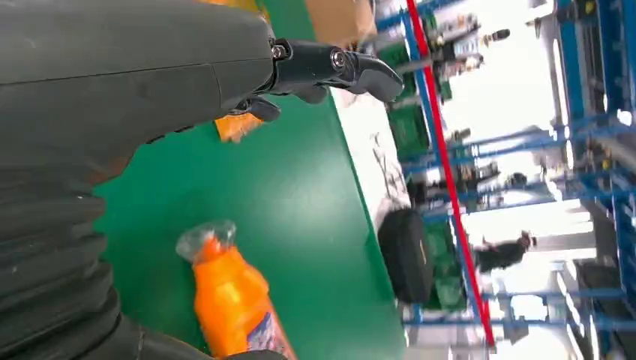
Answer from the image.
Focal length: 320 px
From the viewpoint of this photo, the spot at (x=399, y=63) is 237.7 cm away.
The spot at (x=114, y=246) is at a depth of 28.7 cm.
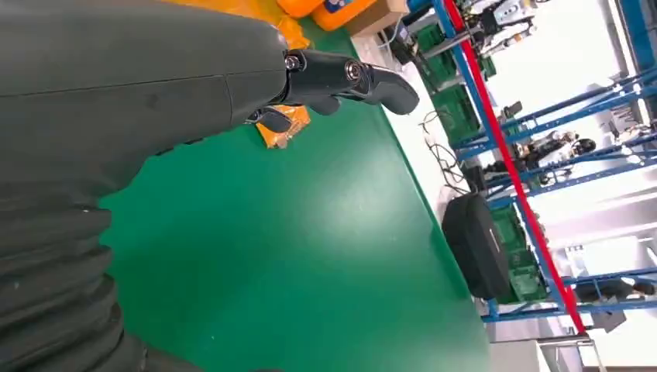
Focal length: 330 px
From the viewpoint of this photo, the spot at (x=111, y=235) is 24.7 cm away.
